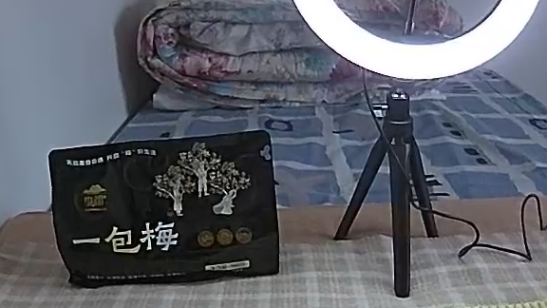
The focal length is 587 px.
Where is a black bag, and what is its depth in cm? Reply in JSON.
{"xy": [165, 208], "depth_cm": 59.8}
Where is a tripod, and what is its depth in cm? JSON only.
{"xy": [406, 107], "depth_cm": 57.7}
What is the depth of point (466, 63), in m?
0.541
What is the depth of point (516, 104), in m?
1.318
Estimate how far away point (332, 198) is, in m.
0.827
